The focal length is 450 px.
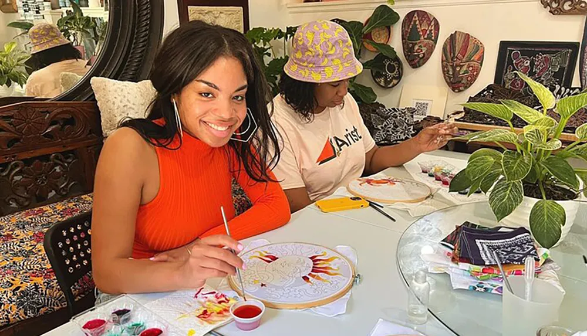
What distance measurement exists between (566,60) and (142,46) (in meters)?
2.41

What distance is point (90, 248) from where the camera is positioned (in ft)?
4.01

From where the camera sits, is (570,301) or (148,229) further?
(148,229)

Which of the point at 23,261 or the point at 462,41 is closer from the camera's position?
the point at 23,261

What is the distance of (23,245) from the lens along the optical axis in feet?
5.58

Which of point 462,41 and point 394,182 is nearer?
point 394,182

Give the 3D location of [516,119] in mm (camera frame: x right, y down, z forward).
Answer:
(1183, -256, 2389)

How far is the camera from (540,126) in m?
1.07

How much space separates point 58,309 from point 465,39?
254 centimetres

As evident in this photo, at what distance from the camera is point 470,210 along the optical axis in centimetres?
132

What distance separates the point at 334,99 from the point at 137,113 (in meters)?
1.16

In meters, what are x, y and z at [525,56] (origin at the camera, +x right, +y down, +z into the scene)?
(1.33, -0.64, 2.57)

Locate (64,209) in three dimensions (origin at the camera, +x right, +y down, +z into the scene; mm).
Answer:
(-1052, 191, 2064)

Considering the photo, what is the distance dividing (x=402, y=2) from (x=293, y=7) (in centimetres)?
86

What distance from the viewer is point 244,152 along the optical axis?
133 centimetres

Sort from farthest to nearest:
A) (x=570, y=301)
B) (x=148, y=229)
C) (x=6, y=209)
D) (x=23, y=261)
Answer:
1. (x=6, y=209)
2. (x=23, y=261)
3. (x=148, y=229)
4. (x=570, y=301)

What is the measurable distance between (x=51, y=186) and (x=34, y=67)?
0.64 m

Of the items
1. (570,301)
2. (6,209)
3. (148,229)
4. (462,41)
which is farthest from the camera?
(462,41)

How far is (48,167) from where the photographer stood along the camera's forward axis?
226 cm

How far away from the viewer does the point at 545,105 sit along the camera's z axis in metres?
1.14

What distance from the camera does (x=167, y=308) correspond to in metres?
0.87

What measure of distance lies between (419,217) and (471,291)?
0.42m

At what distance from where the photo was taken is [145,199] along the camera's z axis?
1.11 m
